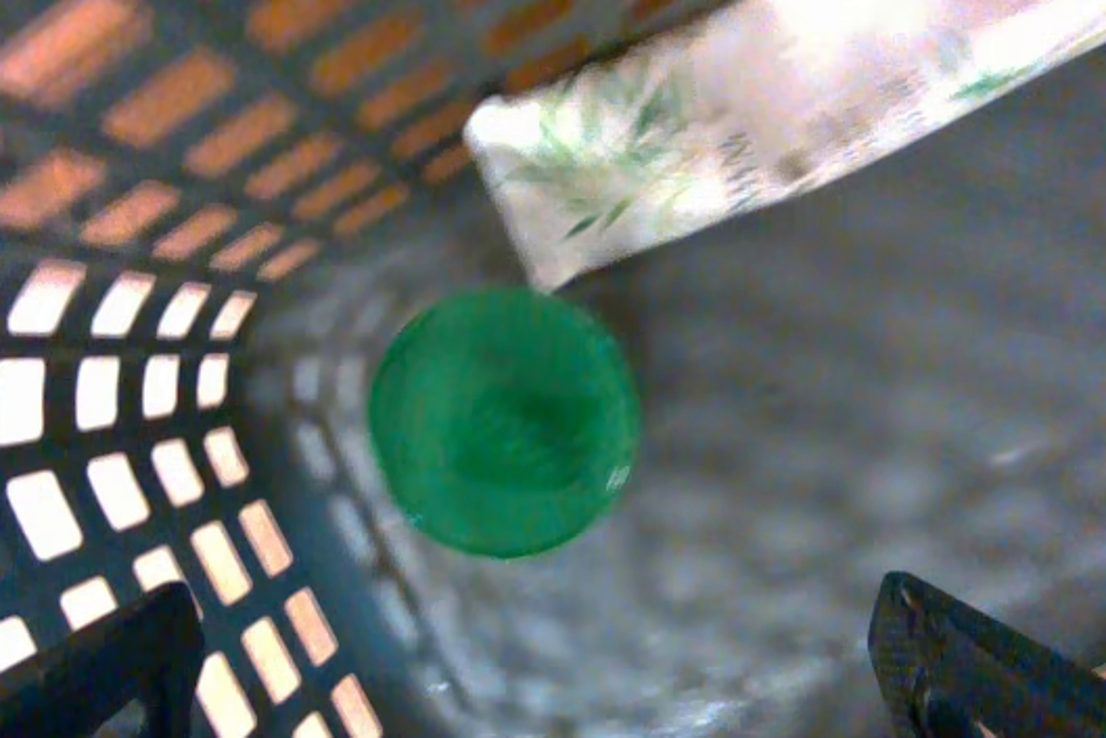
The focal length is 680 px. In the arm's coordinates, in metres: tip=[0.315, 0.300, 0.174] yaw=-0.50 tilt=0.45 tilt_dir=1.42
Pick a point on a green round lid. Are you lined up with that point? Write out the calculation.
Green round lid: pixel (504, 423)
Where the gripper would land: (582, 508)
Error right in the image ≈ -0.019 m
Error up in the image ≈ 0.019 m
Image right, in the arm's axes = (cos(yaw), sin(yaw)) = (cos(-0.50), sin(-0.50)) = (0.878, -0.479)
Image up, in the arm's axes = (-sin(yaw), cos(yaw)) = (0.479, 0.878)
Move = error right * image right + error up * image up = -0.019 * (0.878, -0.479) + 0.019 * (0.479, 0.878) = (-0.008, 0.026) m
Goal = tip + move = (0.315, 0.300) + (-0.008, 0.026) = (0.307, 0.326) m
Distance to move = sqrt((-0.008)^2 + 0.026^2) = 0.027 m
Lined up (within 0.02 m)? 0.027 >= 0.02, so no
